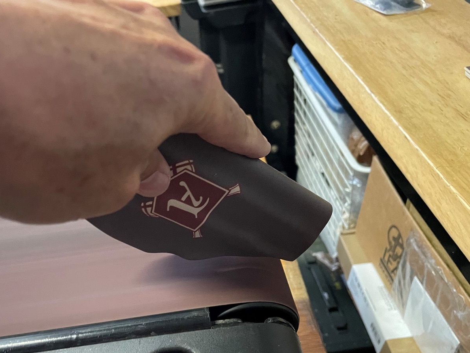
[request] closer to camera: pixel 218,303 or the white plastic crate?
(a) the white plastic crate (b) pixel 218,303
[reply] (b)
[request] I'm wondering how far the blue plastic lid seen at 316,80 is from the white plastic crate seen at 326,161.
(a) 0.23 m (b) 0.14 m
[reply] (b)
[request] Looking at this photo, what's the depth of the blue plastic lid?
(a) 2.49 m (b) 1.35 m (c) 0.74 m (d) 4.58 m
[reply] (c)
[request] Give the depth of pixel 211,200 relative to the camera.
(a) 0.43 m (b) 0.79 m
[reply] (a)
